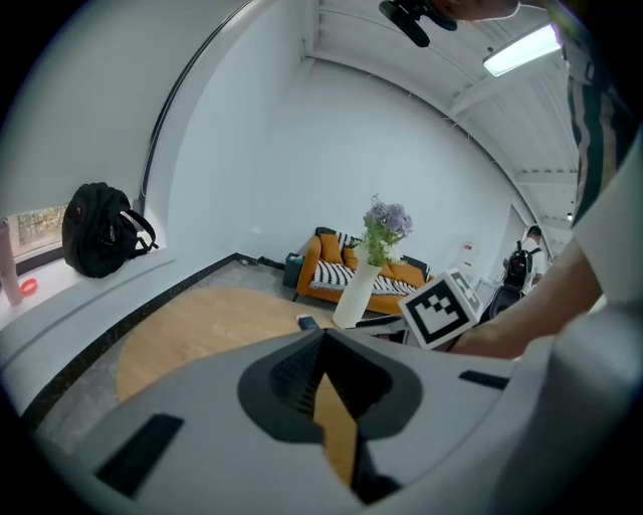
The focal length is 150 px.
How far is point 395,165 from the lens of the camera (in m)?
1.50

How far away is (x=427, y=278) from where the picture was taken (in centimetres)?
175.0

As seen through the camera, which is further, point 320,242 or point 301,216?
point 301,216

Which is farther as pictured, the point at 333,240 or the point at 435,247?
the point at 435,247

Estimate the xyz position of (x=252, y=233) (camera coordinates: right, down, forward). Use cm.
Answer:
(-79.3, -26.6, 163.2)

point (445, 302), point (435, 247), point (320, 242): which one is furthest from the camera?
point (435, 247)

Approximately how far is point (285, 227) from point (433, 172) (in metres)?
1.96

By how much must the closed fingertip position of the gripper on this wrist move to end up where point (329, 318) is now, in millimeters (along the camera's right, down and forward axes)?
(15, 163, 404)

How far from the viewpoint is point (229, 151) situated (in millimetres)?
890

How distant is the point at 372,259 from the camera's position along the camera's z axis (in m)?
0.41

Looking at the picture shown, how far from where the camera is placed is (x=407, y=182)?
1.55 meters

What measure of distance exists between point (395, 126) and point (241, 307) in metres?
2.23

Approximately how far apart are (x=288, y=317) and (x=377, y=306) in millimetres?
943

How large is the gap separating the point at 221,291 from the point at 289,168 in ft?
4.84

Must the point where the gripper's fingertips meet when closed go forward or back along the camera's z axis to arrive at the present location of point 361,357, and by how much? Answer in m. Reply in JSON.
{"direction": "back", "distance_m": 0.040}

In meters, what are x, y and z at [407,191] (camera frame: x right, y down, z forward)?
(1.007, -0.778, 1.586)

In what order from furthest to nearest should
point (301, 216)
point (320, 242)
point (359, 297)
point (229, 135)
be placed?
point (301, 216) → point (320, 242) → point (229, 135) → point (359, 297)

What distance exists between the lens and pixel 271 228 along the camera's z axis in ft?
5.40

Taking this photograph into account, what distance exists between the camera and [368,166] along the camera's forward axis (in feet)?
4.92

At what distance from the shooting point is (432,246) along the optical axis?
1779 mm

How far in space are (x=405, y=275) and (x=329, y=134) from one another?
173.0 cm

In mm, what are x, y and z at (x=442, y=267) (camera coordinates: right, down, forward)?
(1736, 143, 1864)

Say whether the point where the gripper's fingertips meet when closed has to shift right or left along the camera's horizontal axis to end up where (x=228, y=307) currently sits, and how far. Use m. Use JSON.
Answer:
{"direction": "left", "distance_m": 0.283}

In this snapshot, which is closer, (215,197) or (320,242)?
(215,197)

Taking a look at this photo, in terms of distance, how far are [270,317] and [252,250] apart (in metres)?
1.44

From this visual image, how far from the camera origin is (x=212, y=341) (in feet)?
0.90

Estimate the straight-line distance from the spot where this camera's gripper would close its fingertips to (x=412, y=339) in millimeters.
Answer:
108
